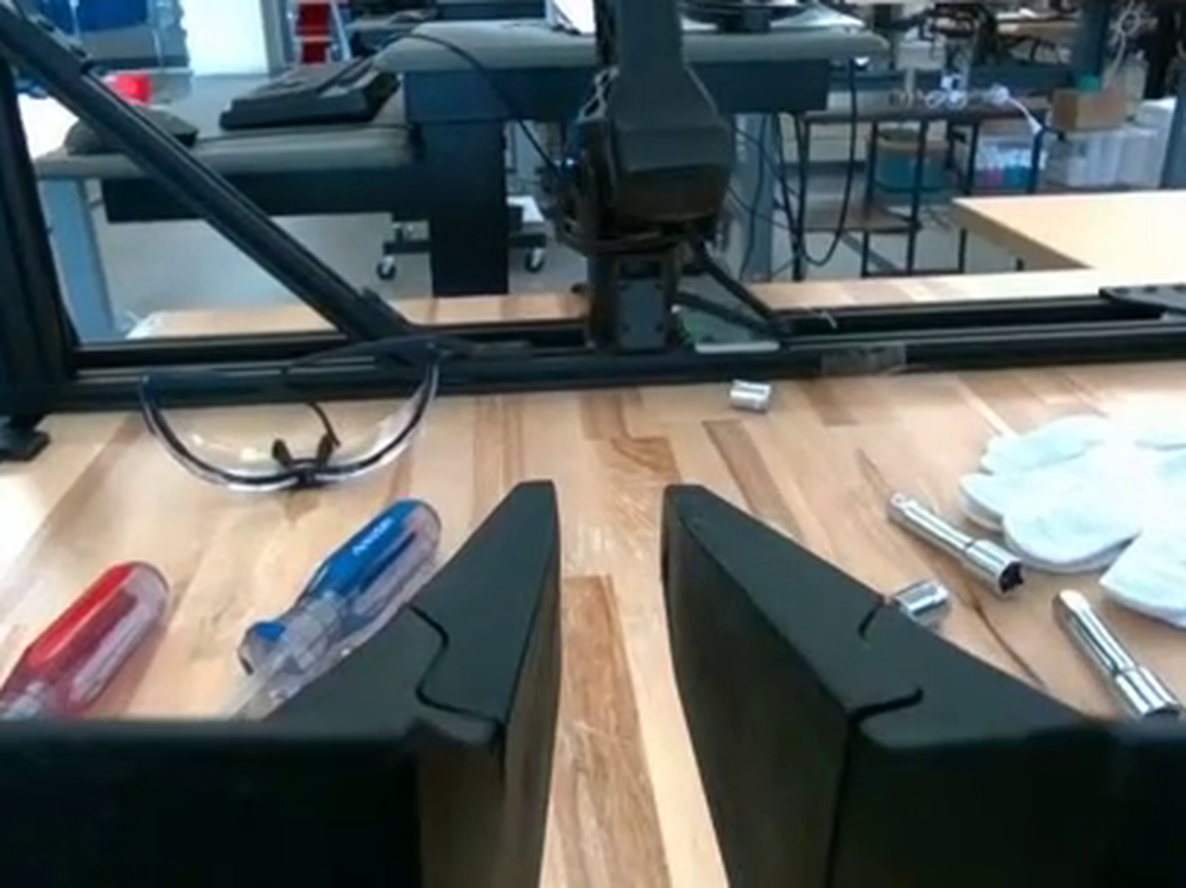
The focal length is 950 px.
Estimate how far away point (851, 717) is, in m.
0.059
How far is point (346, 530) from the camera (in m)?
0.437
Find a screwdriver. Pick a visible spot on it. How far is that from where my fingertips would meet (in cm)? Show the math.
Where the fingertips would meet: pixel (619, 527), depth ≈ 10.9 cm
Screwdriver: pixel (77, 655), depth ≈ 32.3 cm
Forward = object depth - fingertip depth = 32.3 - 10.9 = 21.4 cm
Right of the fingertips ≈ -16.5 cm
Down from the fingertips ≈ 8.1 cm
Distance = √(forward² + right² + down²) = √(21.4² + (-16.5)² + 8.1²) = 28.2 cm
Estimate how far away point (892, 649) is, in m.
0.067
